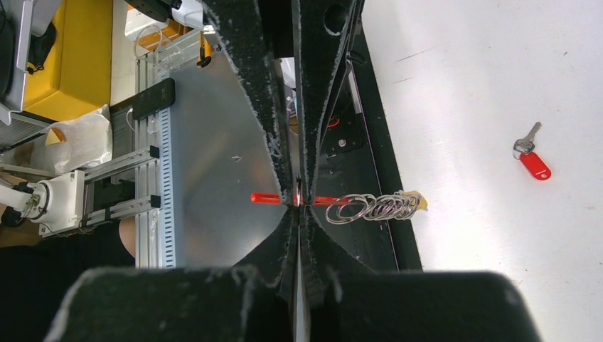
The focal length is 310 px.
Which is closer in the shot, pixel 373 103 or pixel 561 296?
pixel 561 296

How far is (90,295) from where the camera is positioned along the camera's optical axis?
0.104 feet

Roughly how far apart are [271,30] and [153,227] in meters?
0.71

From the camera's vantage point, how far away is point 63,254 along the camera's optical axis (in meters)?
0.84

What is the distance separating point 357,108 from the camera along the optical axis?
1.878 ft

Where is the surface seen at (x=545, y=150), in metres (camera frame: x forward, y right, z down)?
(0.438, 0.352, -0.032)

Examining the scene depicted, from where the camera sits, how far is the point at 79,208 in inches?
30.90

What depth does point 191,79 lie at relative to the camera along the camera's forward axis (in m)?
0.76

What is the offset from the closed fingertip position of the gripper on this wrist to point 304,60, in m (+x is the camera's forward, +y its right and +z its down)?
(-0.037, 0.002, -0.059)

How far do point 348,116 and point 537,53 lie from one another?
0.31m

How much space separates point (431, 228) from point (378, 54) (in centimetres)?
32.6

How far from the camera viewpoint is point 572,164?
0.42 metres

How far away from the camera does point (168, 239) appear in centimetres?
68.7

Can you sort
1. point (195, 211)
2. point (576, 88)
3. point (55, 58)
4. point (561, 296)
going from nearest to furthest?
1. point (561, 296)
2. point (576, 88)
3. point (195, 211)
4. point (55, 58)

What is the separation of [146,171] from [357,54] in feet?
1.87

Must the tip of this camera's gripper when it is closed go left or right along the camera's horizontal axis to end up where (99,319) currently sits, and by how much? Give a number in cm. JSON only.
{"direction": "left", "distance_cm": 1.9}

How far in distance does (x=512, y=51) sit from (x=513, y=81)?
5.1 centimetres

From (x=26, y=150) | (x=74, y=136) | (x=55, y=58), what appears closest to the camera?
(x=55, y=58)

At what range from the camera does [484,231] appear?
0.45 metres

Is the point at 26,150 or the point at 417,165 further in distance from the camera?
the point at 26,150

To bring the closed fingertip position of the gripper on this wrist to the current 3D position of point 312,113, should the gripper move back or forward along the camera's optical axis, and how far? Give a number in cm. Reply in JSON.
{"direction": "back", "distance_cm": 2.7}

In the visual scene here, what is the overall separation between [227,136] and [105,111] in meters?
1.88

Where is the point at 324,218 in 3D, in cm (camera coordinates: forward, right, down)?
(54.9, 3.9, 8.1)

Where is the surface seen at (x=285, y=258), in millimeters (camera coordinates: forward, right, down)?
(84, -5, 23)

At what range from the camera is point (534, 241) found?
16.62 inches

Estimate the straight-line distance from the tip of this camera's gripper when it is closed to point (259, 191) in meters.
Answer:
0.47

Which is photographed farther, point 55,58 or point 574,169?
point 55,58
